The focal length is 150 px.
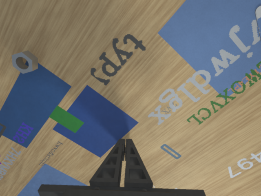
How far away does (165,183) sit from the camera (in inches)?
7.94

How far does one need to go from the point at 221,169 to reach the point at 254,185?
0.057 m

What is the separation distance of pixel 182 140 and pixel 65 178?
6.26 inches

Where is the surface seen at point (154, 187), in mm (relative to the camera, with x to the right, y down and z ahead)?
(32, 120, 207)

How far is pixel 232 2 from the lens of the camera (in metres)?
0.109

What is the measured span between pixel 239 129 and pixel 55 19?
0.198m

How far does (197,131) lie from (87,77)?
124 millimetres

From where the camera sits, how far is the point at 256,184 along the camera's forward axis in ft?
0.645

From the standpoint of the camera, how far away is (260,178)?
0.630ft

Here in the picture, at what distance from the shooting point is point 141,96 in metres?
0.146

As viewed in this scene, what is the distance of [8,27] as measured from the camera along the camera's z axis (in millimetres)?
122

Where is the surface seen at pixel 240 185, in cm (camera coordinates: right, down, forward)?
(14.1, 11.2, 19.9)

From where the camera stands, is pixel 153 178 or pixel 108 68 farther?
pixel 153 178

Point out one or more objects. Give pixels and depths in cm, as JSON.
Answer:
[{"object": "nut", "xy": [20, 64], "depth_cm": 13.1}]

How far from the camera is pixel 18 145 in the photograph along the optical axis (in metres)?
0.180

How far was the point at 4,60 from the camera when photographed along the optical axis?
0.134m
